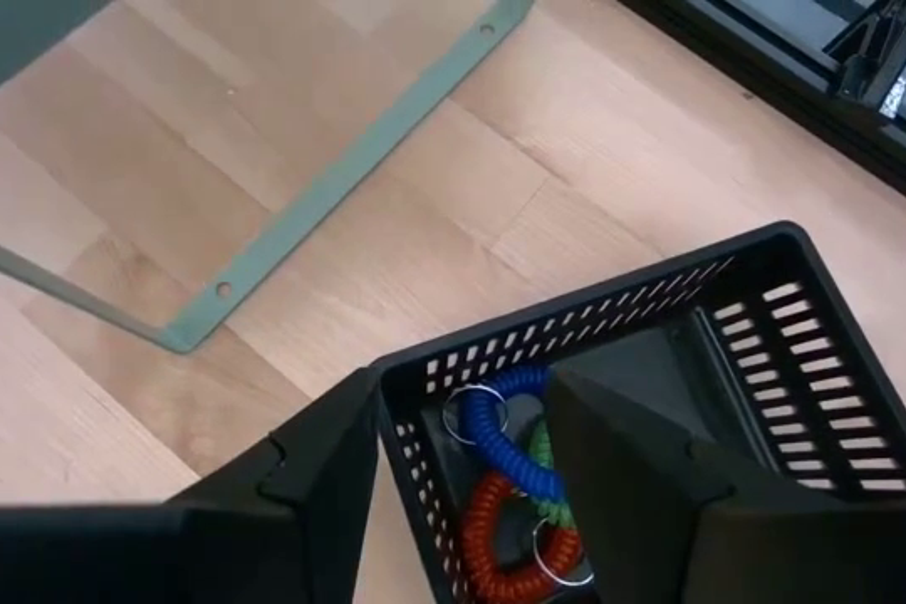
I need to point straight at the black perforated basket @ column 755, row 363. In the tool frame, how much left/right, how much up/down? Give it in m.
right by 0.120 m, down by 0.040 m
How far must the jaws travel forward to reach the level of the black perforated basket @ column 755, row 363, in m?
0.091 m
